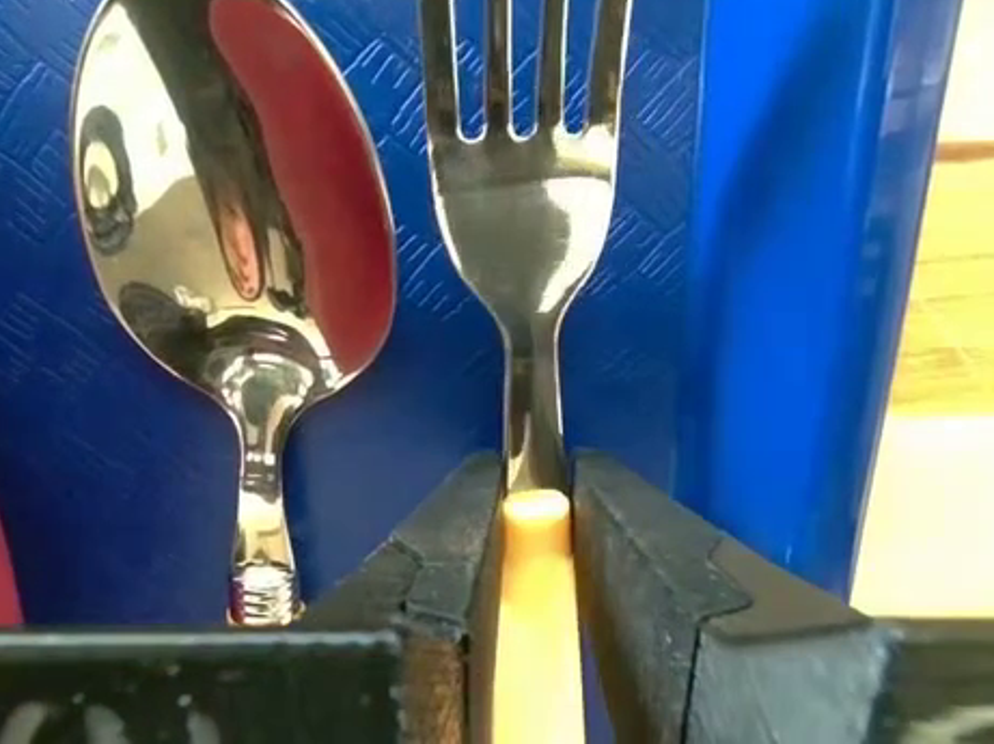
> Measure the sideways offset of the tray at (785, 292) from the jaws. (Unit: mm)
31 mm right.
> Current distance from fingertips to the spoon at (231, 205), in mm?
Approximately 61 mm.
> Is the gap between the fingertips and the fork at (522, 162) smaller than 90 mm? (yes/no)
Yes.
